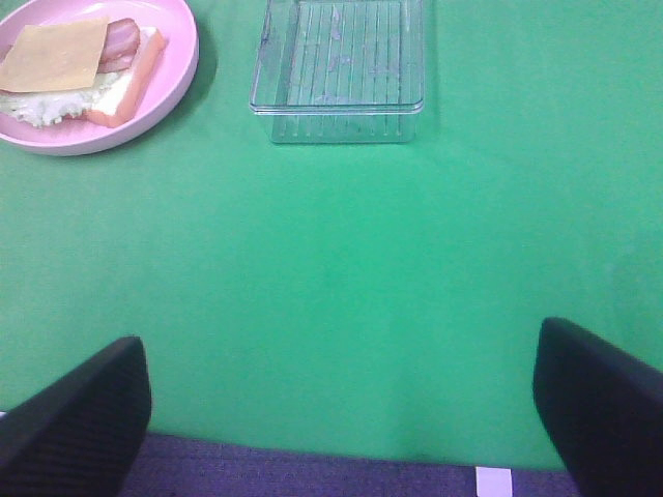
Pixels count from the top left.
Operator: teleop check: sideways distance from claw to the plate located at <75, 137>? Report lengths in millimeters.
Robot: 208 mm to the left, approximately.
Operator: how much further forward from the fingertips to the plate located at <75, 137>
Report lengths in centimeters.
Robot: The plate located at <75, 137>: 34.1 cm.
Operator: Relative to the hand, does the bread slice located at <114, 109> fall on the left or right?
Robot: Easy: left.
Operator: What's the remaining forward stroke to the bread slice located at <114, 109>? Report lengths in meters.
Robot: 0.341 m along the approach axis.
